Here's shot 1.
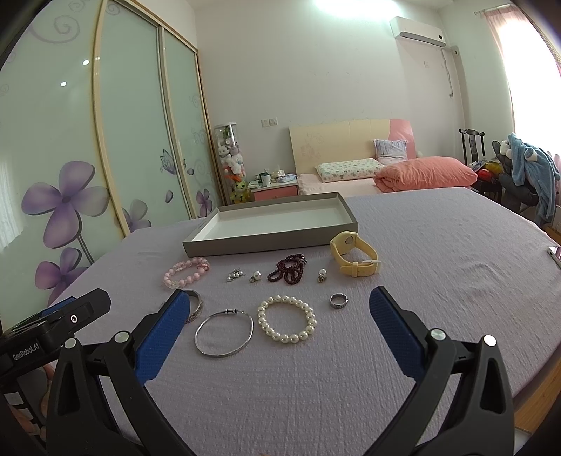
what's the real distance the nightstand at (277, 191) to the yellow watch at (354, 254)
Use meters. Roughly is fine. Roughly 1.9 metres
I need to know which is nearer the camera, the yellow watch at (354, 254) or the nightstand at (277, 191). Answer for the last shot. The yellow watch
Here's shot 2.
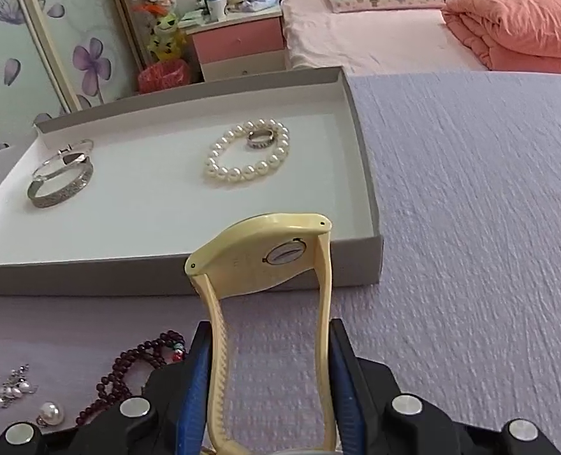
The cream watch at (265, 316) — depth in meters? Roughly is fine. Roughly 0.2 metres
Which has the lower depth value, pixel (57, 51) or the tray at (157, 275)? The tray at (157, 275)
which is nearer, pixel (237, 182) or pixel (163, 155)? Pixel (237, 182)
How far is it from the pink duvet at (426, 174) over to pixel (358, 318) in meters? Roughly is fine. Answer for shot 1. Roughly 1.3 metres
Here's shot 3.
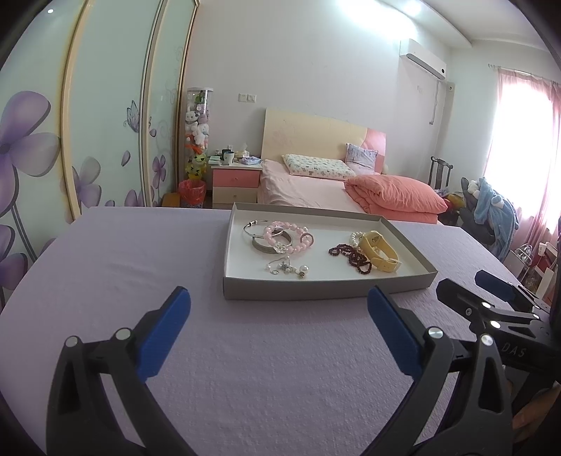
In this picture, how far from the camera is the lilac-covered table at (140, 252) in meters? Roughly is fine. Roughly 0.3 metres
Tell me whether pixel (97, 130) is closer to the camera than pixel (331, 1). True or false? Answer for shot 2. True
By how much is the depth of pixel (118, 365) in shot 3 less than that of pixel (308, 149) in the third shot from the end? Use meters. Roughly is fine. 2.2 metres
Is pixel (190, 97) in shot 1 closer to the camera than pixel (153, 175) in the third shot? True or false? False
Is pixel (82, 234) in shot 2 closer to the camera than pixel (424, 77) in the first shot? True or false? True
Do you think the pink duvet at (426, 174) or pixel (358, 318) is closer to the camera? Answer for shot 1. Pixel (358, 318)
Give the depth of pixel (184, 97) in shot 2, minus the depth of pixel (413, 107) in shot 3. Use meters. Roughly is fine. -1.8 metres
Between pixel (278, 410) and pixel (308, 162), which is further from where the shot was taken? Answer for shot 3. Pixel (308, 162)
